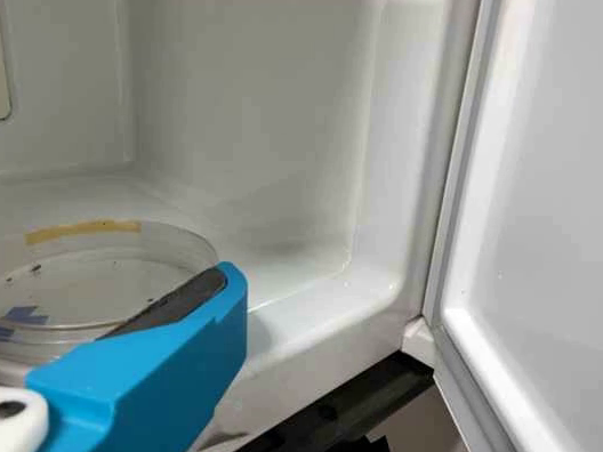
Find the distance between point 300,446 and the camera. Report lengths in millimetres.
158 mm

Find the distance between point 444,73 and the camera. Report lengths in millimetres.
150 mm

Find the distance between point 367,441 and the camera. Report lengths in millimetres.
174 mm

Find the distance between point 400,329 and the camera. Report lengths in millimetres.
179 mm

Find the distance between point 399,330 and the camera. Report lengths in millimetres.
179 mm

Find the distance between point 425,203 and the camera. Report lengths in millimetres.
163 mm

